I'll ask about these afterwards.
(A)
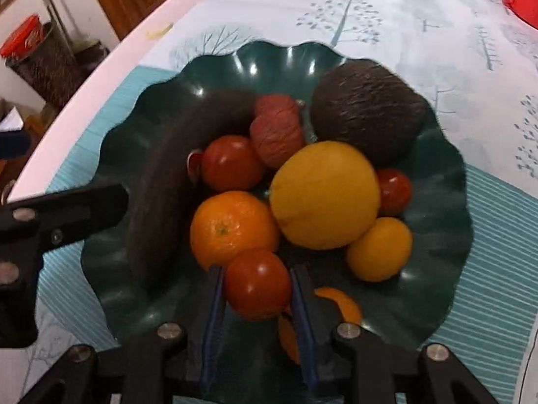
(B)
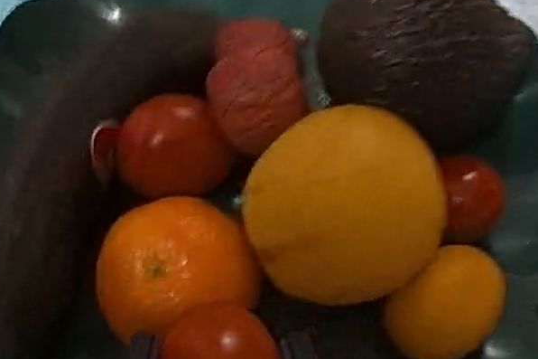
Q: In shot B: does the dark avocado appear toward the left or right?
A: right
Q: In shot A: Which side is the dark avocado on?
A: right
